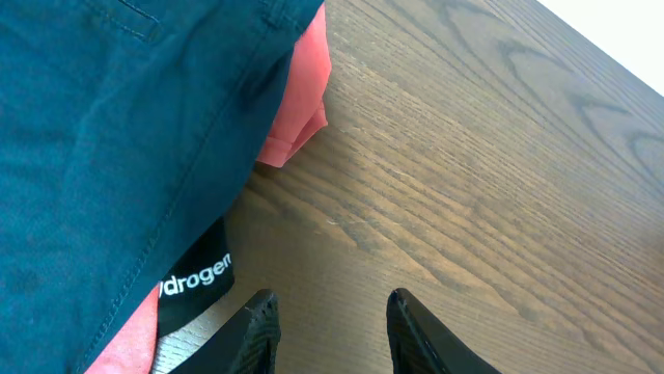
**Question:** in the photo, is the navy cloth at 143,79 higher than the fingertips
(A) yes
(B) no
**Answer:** (A)

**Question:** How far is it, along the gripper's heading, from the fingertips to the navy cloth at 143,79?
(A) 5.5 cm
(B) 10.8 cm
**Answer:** (B)

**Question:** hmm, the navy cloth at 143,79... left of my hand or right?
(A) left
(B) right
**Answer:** (A)

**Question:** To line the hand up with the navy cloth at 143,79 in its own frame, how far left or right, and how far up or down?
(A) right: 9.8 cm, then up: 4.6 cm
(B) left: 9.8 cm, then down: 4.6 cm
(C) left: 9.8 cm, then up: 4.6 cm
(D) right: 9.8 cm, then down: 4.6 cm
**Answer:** (C)

